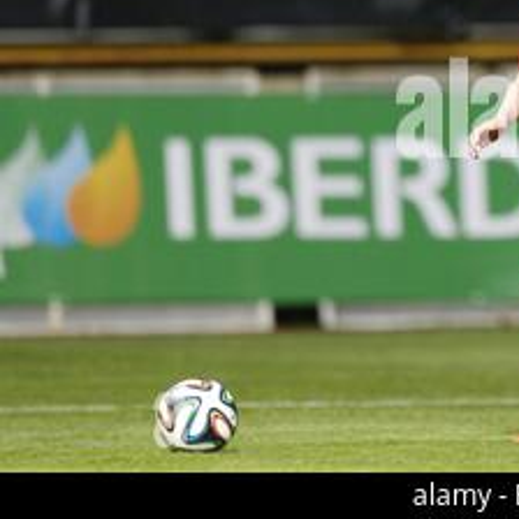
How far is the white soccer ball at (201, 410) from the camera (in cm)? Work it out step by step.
Edge pixels: (153, 414), (239, 414)
Actual size ≈ 31.8 cm
Apparent size = 239 - 153 = 86 px
Focal length ≈ 2730 px
Distance from the camera = focal length * actual size / apparent size = 2730 * 31.8 / 86 = 1009.5 cm
